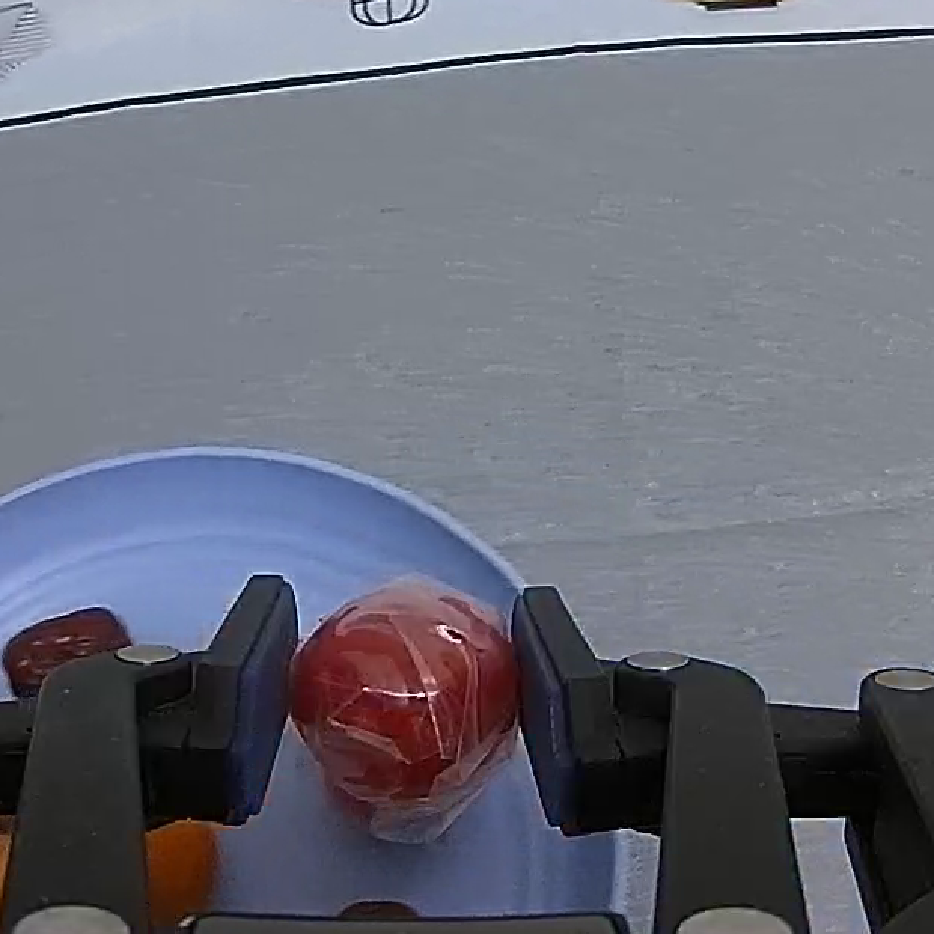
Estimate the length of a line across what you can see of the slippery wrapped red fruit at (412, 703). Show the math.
Actual size: about 2.8 cm
Edges: (323, 621), (489, 774)
Apparent size = sqrt((489 - 323)^2 + (774 - 621)^2) = 226 px
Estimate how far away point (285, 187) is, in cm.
38.8
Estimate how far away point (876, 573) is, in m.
0.258
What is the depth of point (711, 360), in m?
0.311
